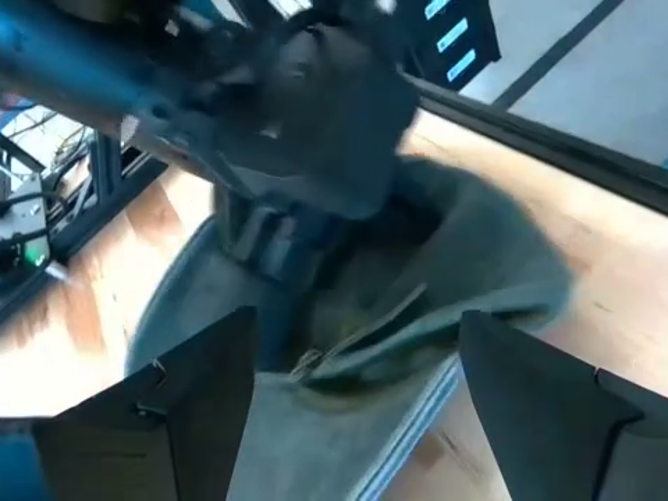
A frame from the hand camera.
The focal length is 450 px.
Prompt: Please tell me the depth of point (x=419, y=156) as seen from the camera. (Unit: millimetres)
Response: Maybe 310 mm.

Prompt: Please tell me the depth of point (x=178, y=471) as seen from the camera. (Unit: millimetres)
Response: Maybe 60 mm.

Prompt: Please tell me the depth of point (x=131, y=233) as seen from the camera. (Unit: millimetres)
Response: Maybe 453 mm.

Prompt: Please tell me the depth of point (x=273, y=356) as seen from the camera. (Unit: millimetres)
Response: Maybe 215 mm.

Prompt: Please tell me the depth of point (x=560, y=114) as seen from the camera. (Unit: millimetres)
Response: Maybe 1178 mm.

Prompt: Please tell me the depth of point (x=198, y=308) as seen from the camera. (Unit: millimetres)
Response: Maybe 220 mm.

